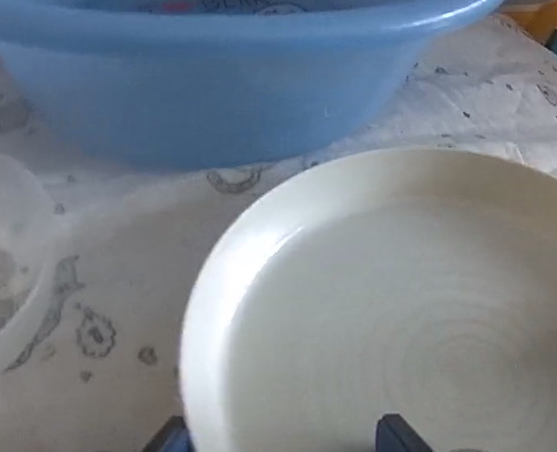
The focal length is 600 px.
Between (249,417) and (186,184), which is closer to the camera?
(249,417)

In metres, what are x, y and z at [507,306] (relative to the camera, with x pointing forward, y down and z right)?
(0.190, 0.026, 0.077)

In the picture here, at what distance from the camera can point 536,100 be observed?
1.001ft

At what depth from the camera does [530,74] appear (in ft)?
1.051

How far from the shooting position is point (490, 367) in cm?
17.6

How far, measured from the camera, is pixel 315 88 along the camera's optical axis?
0.211 m

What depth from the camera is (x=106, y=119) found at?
220 millimetres

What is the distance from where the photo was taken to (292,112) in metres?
0.222

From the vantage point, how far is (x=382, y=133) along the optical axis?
0.892 feet

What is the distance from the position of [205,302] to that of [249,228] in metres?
0.028

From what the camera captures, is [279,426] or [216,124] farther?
[216,124]

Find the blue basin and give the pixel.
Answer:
(214,2)

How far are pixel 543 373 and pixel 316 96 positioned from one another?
12.5 cm

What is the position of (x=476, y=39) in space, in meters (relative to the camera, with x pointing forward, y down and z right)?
(0.341, -0.116, 0.120)

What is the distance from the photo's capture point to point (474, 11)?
0.186 metres

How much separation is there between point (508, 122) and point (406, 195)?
0.367ft

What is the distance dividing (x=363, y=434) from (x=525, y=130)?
194 mm

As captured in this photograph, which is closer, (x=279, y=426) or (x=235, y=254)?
(x=279, y=426)
